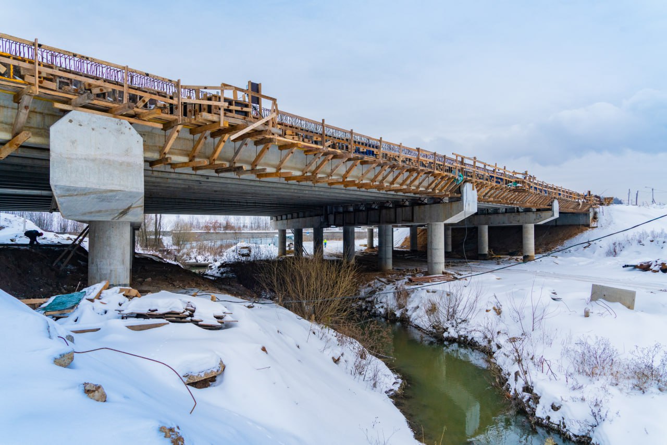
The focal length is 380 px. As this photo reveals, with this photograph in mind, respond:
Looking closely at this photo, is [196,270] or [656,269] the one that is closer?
[656,269]

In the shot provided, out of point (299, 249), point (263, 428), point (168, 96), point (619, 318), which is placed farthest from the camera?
point (299, 249)

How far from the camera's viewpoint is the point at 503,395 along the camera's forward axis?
12.2 metres

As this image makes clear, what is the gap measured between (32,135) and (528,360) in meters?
16.3

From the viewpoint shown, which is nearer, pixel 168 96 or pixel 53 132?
pixel 53 132

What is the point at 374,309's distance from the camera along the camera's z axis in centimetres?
2259

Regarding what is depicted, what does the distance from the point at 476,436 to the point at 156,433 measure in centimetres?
928

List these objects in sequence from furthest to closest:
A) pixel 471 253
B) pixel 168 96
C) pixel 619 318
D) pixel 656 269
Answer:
1. pixel 471 253
2. pixel 656 269
3. pixel 619 318
4. pixel 168 96

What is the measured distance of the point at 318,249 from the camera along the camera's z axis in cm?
1872

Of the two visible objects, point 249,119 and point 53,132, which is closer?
point 53,132

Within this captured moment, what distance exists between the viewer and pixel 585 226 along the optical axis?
4469 cm

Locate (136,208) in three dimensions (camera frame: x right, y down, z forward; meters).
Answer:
(-5.90, -0.41, 11.27)

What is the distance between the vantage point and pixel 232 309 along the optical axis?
10.6 m

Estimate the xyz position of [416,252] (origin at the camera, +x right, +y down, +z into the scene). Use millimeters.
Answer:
(10999, 4000, 49719)

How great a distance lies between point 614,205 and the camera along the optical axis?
5044 cm

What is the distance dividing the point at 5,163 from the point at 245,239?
61.6 m

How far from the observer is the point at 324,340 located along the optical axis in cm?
1294

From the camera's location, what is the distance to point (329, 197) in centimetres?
2461

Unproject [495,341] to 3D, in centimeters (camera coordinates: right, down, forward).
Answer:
(672, 496, 1560)

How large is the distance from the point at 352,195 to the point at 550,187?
23.9 meters

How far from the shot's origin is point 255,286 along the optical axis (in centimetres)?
2592

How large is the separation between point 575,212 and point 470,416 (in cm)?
4345

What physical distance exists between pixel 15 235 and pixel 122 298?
33580 millimetres
